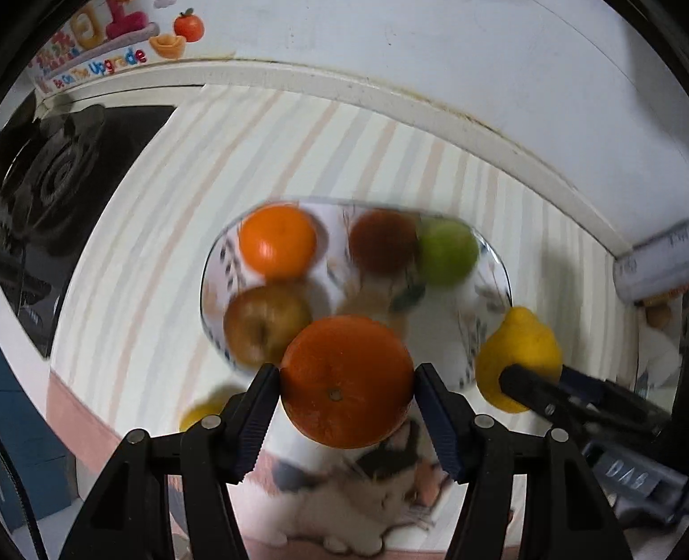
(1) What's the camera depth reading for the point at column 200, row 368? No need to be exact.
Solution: Approximately 0.21 metres.
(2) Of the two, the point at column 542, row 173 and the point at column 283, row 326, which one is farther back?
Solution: The point at column 542, row 173.
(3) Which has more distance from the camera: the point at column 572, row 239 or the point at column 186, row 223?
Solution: The point at column 572, row 239.
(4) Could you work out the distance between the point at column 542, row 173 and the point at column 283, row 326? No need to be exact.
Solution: Approximately 0.36 metres.
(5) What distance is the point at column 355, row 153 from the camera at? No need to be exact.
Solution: Approximately 0.28 metres.
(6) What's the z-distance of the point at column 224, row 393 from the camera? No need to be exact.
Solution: Approximately 0.21 metres.
